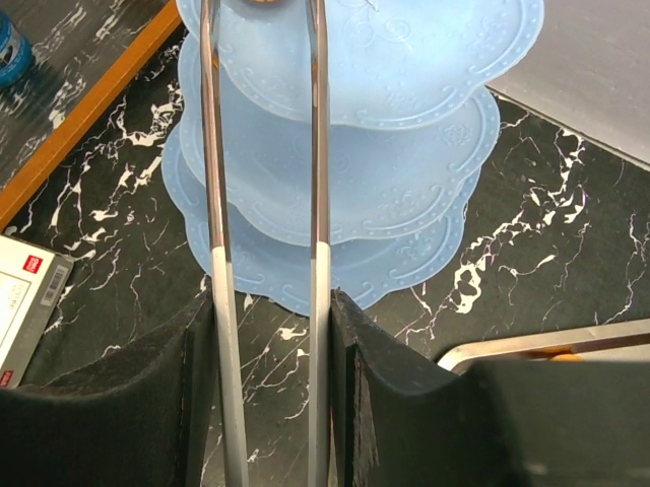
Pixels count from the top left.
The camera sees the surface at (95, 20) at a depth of 16.3 in.
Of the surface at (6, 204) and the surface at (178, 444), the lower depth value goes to the surface at (178, 444).
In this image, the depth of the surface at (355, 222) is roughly 10.3 in.
